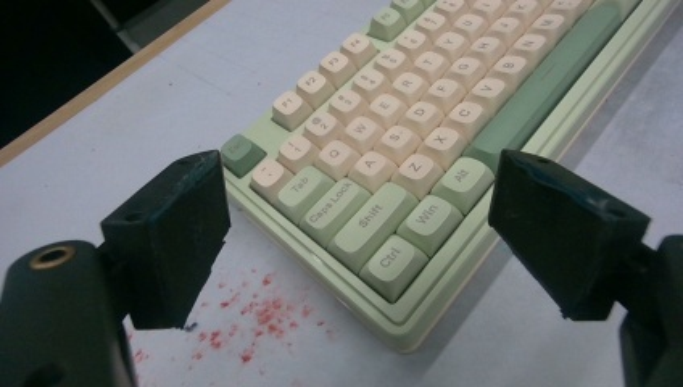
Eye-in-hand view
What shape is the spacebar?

A long, narrow bar

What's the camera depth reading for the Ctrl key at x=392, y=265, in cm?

Roughly 13.2 cm from the viewpoint.

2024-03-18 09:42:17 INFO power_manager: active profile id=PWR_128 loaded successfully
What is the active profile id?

PWR_128

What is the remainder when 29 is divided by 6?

The remainder is 5.

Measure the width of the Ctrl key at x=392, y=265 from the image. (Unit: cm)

It measures about 2.1 cm.

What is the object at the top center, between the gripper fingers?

A computer keyboard

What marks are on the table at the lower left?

Scattered red specks

